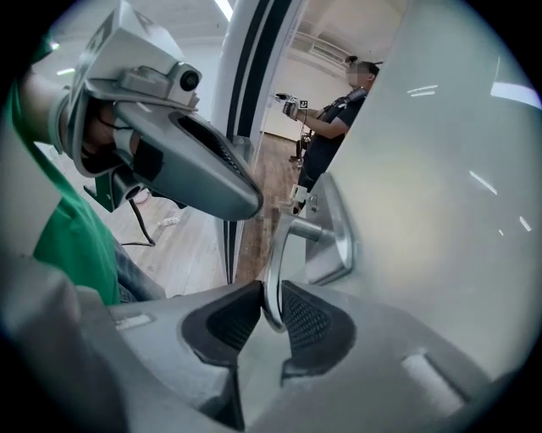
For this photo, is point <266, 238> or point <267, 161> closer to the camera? point <266, 238>
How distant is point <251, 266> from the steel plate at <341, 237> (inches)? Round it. 43
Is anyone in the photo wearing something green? Yes, a green top.
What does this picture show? A gripper's dark ribbed pads are around a metal door handle, with a person in green holding another gripper-like device on the left and a person in dark clothes standing in the background.
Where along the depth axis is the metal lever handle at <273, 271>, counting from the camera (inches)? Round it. 4
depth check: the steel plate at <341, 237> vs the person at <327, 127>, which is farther person
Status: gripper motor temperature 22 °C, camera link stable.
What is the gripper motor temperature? 22 °C.
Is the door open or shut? Open.
